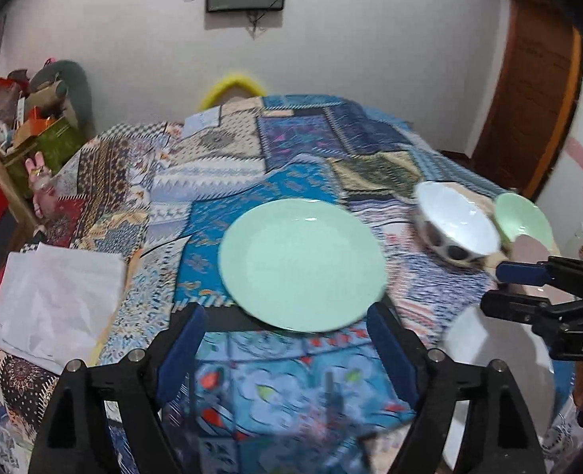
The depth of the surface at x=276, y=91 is 1259 mm.
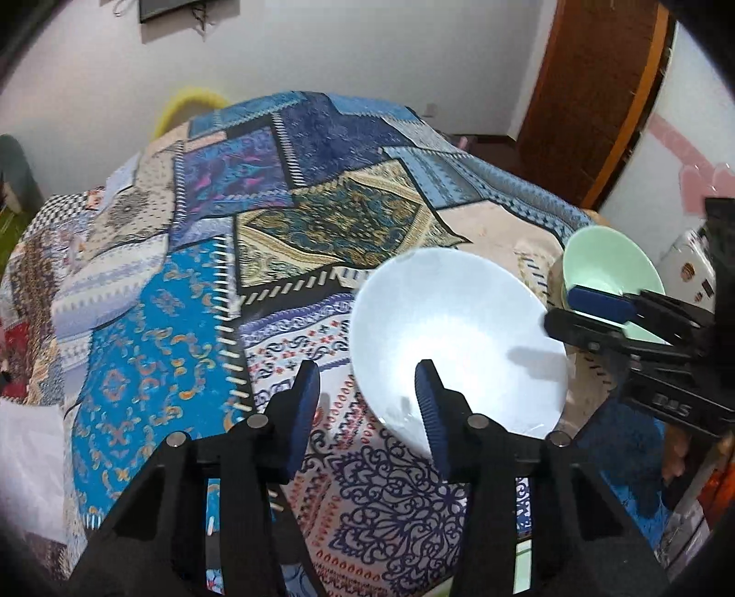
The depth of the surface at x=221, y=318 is 200 mm.
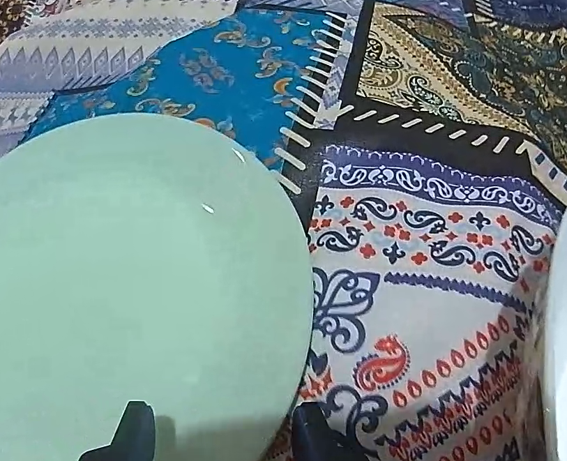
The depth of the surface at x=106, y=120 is 178 mm.
